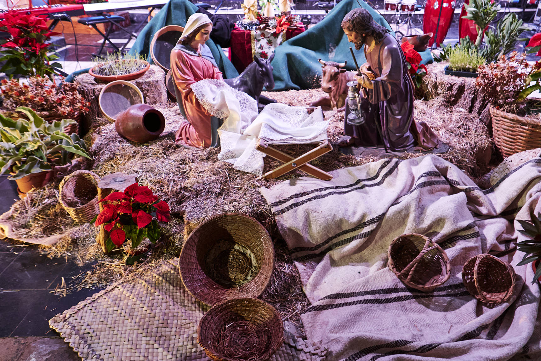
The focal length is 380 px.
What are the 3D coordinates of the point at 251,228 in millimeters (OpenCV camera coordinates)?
(-137, 356, 2798)

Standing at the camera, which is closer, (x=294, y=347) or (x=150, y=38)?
(x=294, y=347)

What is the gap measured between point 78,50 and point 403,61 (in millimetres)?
8256

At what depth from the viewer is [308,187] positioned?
3.19 m

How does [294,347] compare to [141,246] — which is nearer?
[294,347]

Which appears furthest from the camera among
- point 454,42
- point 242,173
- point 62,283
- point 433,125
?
point 454,42

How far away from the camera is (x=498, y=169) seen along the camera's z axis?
3.36m

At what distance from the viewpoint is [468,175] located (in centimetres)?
369

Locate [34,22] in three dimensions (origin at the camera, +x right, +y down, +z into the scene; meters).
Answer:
(-2.53, -1.70, 4.16)

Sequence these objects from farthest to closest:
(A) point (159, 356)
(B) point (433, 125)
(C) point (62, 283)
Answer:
1. (B) point (433, 125)
2. (C) point (62, 283)
3. (A) point (159, 356)

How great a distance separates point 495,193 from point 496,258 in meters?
0.85

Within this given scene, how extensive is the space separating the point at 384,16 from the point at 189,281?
33.2 ft

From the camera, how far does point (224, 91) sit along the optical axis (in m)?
3.55

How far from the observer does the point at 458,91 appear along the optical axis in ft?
14.9

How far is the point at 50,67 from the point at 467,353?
4928 mm

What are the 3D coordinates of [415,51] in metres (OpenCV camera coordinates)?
(1.76, -1.57, 4.55)

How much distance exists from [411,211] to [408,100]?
1.09 metres

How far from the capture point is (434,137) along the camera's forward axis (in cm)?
375

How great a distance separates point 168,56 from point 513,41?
4.45m

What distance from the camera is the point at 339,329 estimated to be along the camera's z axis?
2.44 m

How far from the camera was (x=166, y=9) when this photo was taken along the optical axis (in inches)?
218

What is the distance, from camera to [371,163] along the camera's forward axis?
3504 mm

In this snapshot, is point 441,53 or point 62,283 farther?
point 441,53
